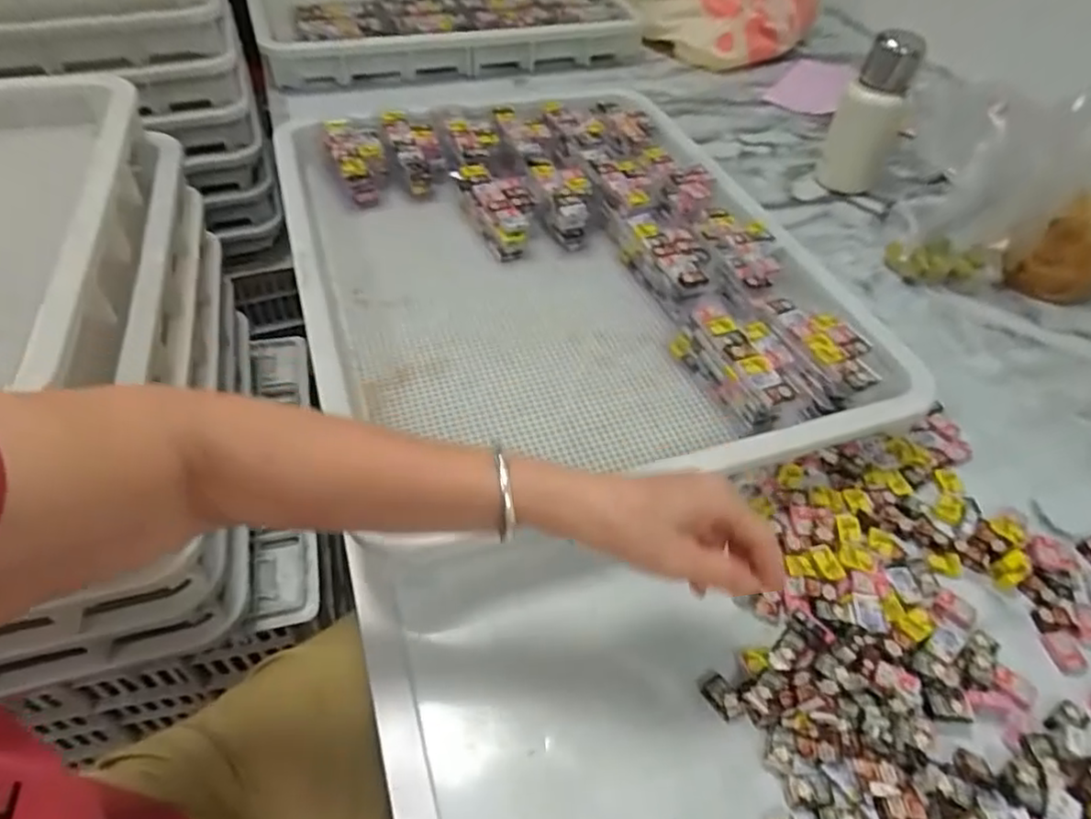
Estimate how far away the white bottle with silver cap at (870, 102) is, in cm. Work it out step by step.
Edges: (904, 29), (838, 193)
Real size ≈ 22.5 cm
Apparent size = √((904 − 838)² + (193 − 29)²) = 177 px
Focal length ≈ 660 px
Depth = focal length × real size / apparent size = 660 × 22.5 / 177 = 83.9 cm
